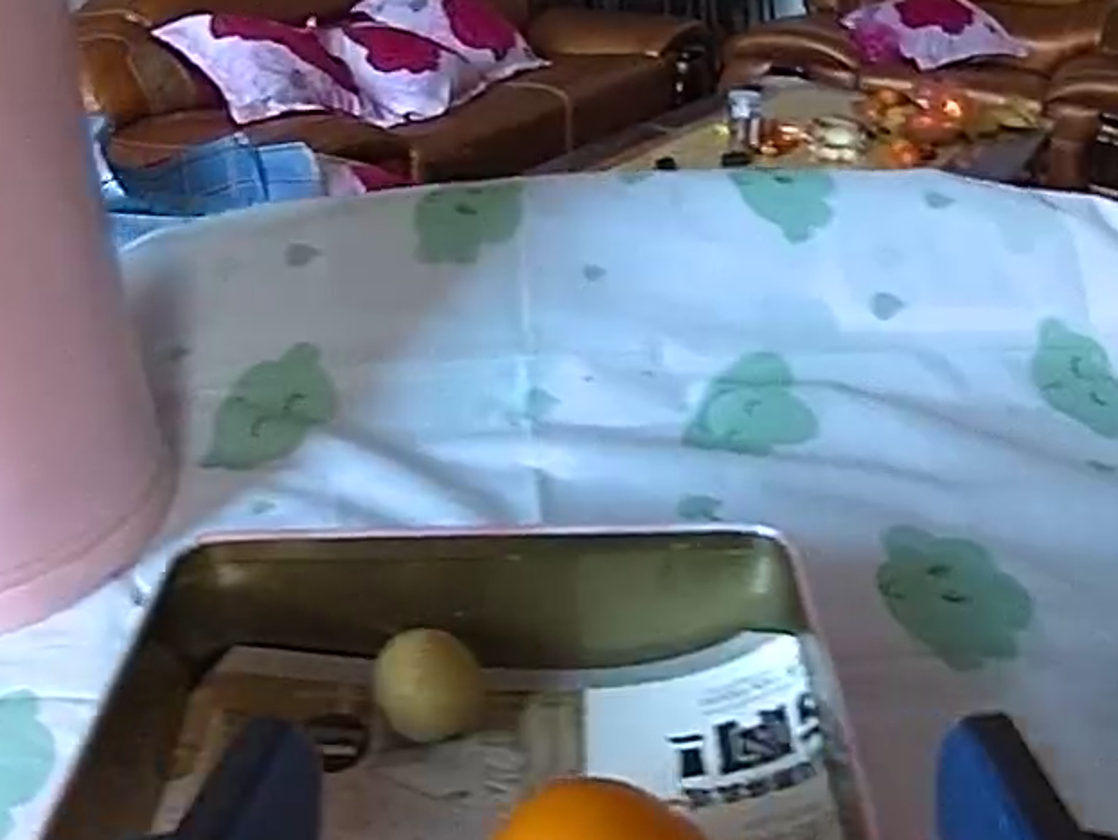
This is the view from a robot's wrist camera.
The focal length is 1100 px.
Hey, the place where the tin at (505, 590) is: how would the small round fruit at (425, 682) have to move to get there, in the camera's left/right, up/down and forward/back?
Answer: Right by 1.7 cm / up by 1.9 cm / forward by 1.9 cm.
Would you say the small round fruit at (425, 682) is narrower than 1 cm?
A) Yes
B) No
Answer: B)
